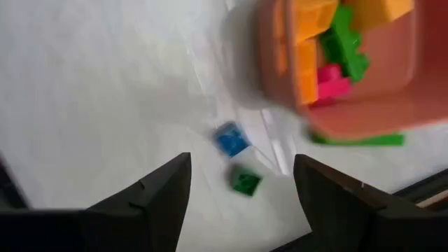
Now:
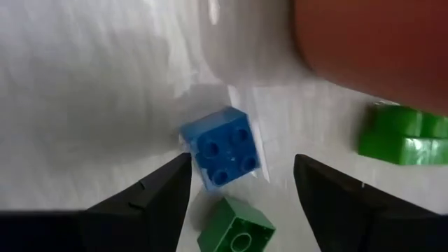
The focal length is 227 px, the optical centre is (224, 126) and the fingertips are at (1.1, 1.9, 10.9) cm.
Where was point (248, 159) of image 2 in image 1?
[243, 144]
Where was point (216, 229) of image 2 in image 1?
[236, 177]
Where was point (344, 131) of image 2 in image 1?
[302, 130]
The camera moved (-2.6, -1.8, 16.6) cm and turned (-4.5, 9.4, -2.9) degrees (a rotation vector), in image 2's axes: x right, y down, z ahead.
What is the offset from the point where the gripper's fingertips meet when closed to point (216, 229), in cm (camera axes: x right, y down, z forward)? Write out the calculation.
Match in image 1: (236, 177)
Lens distortion: small
With the camera's turn undone = (236, 177) rotated by (4.5, -9.4, 2.9) degrees = (197, 158)
Disparity in y = 158 - 229 = -71 px
Pixels from centre = 158 - 126 = 32 px
Depth = (focal length * move down - pixels from centre * move ahead) / disparity = (227 * (-1.8) - 32 * 16.6) / (-71) = (-408.6 - 531.2) / (-71) = -939.8 / (-71) = 13.2 cm
Right of the camera = (x - centre x) * depth / focal length = (216 - 224) * 13.2 / 227 = -0.5 cm
Down from the camera = (y - centre y) * depth / focal length = (229 - 126) * 13.2 / 227 = 6.0 cm
Offset = (right, down, depth) - fingertips = (-0.5, 6.0, 13.2) - (1.1, 1.9, 10.9) = (-1.6, 4.1, 2.3) cm
Between the fingers? no
